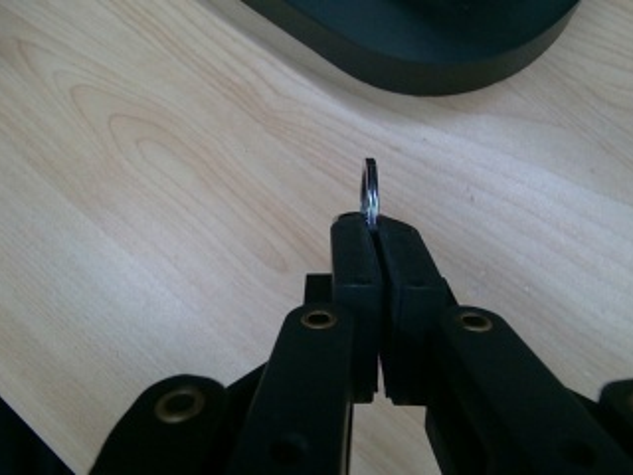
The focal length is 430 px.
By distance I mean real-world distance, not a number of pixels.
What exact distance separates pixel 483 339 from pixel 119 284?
0.622 ft

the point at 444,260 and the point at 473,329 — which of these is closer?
the point at 473,329

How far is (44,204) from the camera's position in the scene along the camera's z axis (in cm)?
22.5

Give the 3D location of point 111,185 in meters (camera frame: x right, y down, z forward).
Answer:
(-0.103, -0.027, 0.222)

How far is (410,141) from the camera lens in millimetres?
204

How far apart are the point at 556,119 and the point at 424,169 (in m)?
0.066

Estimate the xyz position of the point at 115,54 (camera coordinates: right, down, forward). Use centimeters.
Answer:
(-10.7, -9.8, 23.4)

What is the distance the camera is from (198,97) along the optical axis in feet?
0.732

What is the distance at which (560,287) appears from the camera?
7.26 inches

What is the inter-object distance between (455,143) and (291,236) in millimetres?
89

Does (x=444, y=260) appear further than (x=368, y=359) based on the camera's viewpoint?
Yes

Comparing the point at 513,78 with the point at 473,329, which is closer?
the point at 473,329

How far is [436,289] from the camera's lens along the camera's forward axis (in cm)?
7.5

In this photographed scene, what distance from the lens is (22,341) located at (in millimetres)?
214

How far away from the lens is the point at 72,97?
23.3cm

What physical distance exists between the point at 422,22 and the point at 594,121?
9.5 centimetres

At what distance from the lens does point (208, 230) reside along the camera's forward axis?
0.692ft
